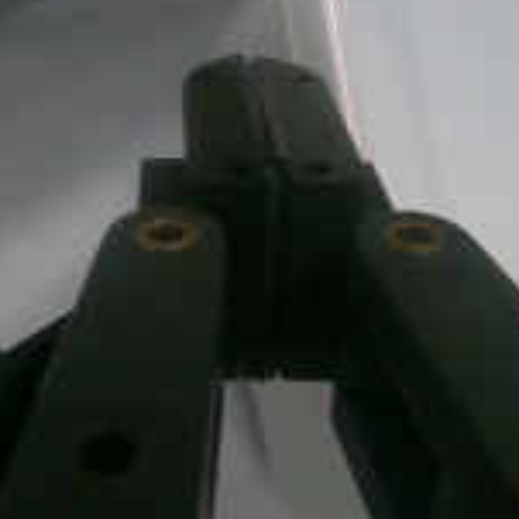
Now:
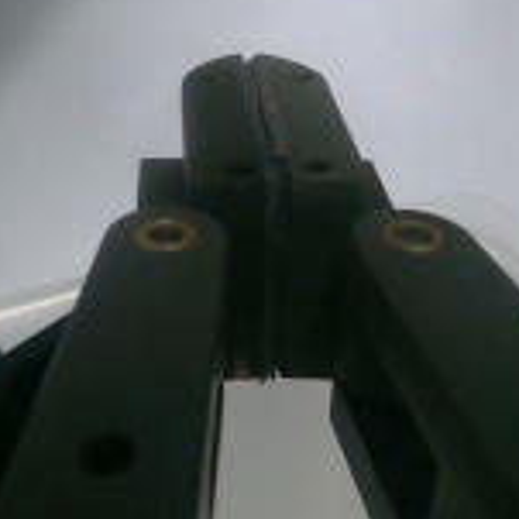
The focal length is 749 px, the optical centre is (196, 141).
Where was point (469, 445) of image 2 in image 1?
on the gripper
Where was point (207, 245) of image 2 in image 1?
on the gripper
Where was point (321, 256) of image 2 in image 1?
on the gripper
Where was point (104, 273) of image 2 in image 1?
on the gripper
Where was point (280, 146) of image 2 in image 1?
on the gripper
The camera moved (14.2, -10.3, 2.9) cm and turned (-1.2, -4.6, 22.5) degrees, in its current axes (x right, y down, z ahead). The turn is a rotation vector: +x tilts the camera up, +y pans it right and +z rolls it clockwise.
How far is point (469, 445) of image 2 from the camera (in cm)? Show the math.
Match in image 1: it moves with the camera, so can't triangulate
Depth by eye: about 5.5 cm
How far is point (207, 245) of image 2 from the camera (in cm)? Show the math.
Match in image 1: it moves with the camera, so can't triangulate
Depth by eye: about 7.9 cm
